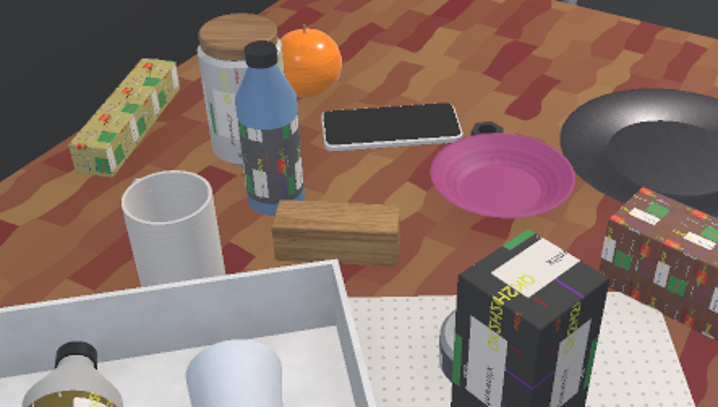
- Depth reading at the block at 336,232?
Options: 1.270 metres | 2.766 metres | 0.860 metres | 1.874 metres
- 0.860 metres
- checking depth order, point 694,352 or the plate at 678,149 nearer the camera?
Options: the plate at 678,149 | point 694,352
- point 694,352
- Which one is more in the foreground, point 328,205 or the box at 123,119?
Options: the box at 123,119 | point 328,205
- point 328,205
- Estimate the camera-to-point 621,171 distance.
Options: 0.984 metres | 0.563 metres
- 0.984 metres
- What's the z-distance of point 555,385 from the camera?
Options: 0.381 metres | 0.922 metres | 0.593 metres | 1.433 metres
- 0.593 metres
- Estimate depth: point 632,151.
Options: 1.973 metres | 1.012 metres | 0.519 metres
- 1.012 metres
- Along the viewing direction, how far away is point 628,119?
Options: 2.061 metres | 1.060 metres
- 1.060 metres
